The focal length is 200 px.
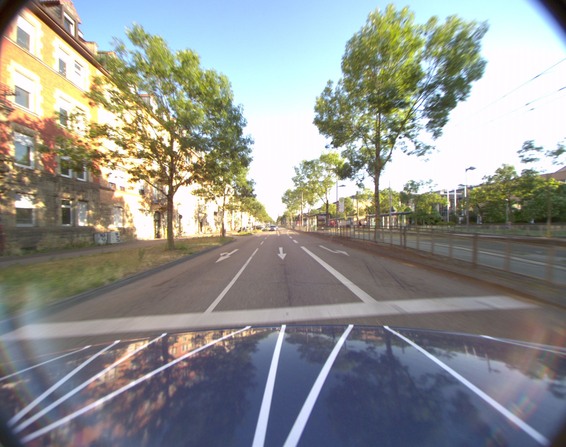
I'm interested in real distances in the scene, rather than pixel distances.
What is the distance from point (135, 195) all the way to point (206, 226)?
21.6 m

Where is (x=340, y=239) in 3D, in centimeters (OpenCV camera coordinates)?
(451, 112, 1599)

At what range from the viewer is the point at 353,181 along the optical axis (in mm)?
14659

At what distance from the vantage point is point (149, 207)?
23.1 metres

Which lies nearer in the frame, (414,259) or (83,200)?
(414,259)

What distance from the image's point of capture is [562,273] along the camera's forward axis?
5383 mm

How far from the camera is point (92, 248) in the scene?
15135 millimetres

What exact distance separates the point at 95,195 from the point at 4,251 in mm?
6825

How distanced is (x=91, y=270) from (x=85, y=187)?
40.5 ft

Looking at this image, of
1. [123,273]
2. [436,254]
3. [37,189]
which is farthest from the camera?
[37,189]

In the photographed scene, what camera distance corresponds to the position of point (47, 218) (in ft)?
41.9

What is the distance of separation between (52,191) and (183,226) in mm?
18554

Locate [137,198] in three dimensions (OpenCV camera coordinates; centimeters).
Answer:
(-1560, -291, 2110)

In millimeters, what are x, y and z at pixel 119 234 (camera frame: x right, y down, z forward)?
(-15204, 784, 18387)

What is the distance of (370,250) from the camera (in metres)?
10.5

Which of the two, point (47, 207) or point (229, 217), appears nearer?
point (47, 207)

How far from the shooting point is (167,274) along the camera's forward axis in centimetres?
744

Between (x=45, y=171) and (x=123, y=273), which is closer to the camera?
(x=123, y=273)

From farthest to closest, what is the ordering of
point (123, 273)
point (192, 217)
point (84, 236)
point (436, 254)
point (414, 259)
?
point (192, 217)
point (84, 236)
point (436, 254)
point (414, 259)
point (123, 273)

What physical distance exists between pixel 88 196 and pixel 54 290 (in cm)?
1519

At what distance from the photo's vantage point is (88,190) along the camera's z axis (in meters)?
15.5

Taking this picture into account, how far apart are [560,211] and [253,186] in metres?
42.5

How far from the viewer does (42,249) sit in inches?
488
